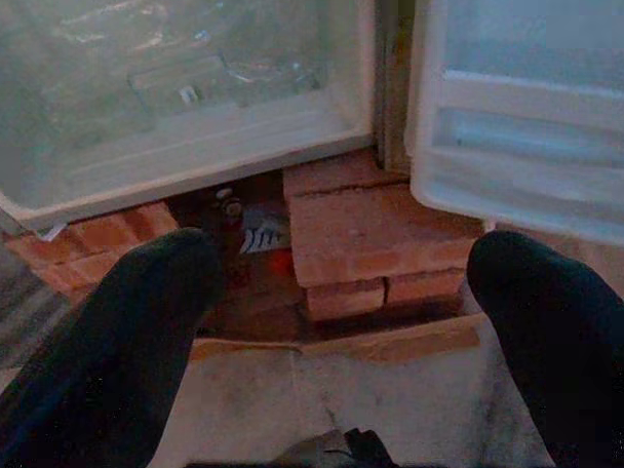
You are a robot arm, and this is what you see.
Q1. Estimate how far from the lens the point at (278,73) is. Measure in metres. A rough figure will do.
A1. About 0.50 m from the camera.

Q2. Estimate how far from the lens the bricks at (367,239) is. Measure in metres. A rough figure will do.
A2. About 0.45 m from the camera.

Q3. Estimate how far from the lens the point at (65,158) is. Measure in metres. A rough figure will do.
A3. About 0.49 m from the camera.

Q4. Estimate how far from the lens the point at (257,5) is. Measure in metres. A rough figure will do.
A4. About 0.43 m from the camera.

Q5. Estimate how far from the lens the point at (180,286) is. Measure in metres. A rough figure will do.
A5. About 0.08 m from the camera.

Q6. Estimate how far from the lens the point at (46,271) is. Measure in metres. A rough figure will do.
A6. About 0.55 m from the camera.

